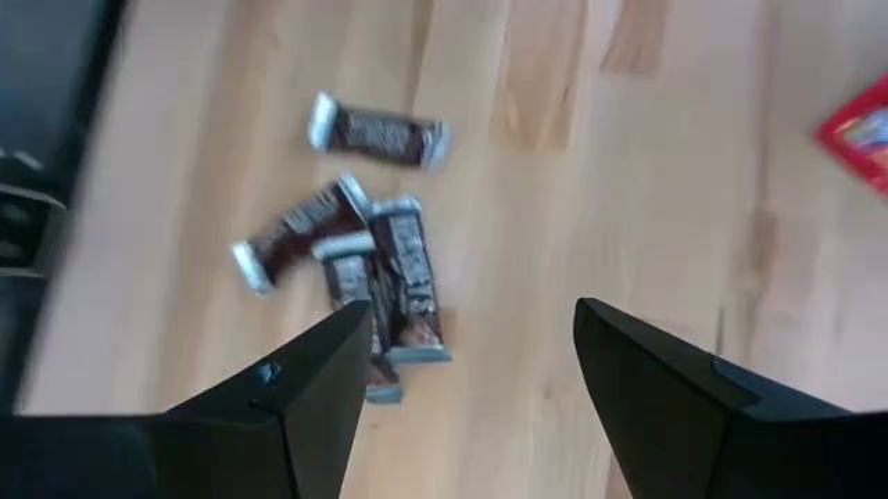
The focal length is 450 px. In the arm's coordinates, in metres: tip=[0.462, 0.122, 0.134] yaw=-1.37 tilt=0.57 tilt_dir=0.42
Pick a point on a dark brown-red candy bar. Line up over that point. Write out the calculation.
Dark brown-red candy bar: at (393, 137)
Spot straight below the gripper: (496, 331)
Gap right in the picture ~ -0.053 m
Gap up in the picture ~ 0.103 m
Picture right, in the arm's axes = (cos(yaw), sin(yaw)) = (cos(-1.37), sin(-1.37)) = (0.199, -0.980)
Picture up, in the arm's axes = (-sin(yaw), cos(yaw)) = (0.980, 0.199)
Move = gap right * picture right + gap up * picture up = -0.053 * (0.199, -0.980) + 0.103 * (0.980, 0.199) = (0.090, 0.072) m
Target = tip + move = (0.462, 0.122) + (0.090, 0.072) = (0.552, 0.194) m
Distance to move = sqrt(0.090**2 + 0.072**2) = 0.115 m
Lined up before moving (within 0.02 m)? 0.115 >= 0.02, so no
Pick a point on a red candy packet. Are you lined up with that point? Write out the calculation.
Red candy packet: at (852, 133)
Spot straight below the gripper: (496, 331)
Gap right in the picture ~ 0.184 m
Gap up in the picture ~ 0.100 m
Picture right, in the arm's axes = (cos(yaw), sin(yaw)) = (cos(-1.37), sin(-1.37)) = (0.199, -0.980)
Picture up, in the arm's axes = (-sin(yaw), cos(yaw)) = (0.980, 0.199)
Move = gap right * picture right + gap up * picture up = 0.184 * (0.199, -0.980) + 0.100 * (0.980, 0.199) = (0.135, -0.160) m
Target = tip + move = (0.462, 0.122) + (0.135, -0.160) = (0.597, -0.038) m
Distance to move = sqrt(0.135**2 + (-0.160)**2) = 0.209 m
Lined up (within 0.02 m)? 0.209 >= 0.02, so no
